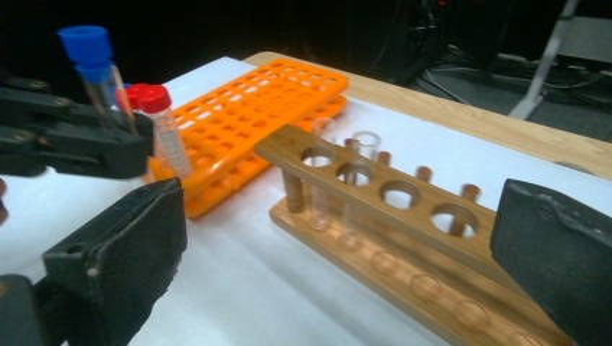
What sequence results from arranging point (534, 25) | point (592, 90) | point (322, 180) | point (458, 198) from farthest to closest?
point (534, 25) → point (592, 90) → point (322, 180) → point (458, 198)

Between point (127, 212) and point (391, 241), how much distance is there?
20.1cm

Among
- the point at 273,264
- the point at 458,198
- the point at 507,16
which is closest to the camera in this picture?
the point at 458,198

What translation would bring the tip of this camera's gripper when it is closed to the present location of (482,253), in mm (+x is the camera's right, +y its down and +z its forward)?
(73, 31, 31)

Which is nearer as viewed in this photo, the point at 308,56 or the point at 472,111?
the point at 472,111

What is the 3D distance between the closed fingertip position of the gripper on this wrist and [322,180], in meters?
0.078

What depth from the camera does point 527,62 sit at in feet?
5.875

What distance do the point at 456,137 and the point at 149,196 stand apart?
0.341 metres

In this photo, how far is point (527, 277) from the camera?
7.6 centimetres

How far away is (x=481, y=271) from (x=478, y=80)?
6.143 feet

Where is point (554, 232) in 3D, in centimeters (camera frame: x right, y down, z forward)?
(5.4, 1.3, 6.7)

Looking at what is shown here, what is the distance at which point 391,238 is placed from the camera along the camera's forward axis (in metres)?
0.237

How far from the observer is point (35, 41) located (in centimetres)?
76.6

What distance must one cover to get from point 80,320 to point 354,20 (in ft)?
5.312

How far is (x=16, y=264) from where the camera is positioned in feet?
0.885

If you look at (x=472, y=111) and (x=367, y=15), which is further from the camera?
(x=367, y=15)

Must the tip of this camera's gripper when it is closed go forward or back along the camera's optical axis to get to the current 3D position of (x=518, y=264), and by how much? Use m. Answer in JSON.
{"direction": "back", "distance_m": 0.034}

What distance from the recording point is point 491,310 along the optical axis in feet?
0.625

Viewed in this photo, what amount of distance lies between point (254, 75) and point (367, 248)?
0.272m

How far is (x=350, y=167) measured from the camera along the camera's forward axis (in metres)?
0.198

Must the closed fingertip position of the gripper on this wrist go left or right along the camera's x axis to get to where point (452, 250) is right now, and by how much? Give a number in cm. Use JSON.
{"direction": "right", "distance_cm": 6.1}

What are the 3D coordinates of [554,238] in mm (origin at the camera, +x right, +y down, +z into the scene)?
(54, 14, 68)

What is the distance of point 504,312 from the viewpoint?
0.621 feet

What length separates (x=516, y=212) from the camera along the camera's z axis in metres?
0.077

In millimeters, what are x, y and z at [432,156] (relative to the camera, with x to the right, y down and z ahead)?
(132, -17, 325)

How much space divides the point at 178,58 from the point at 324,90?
99.2 centimetres

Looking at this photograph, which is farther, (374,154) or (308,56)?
(308,56)
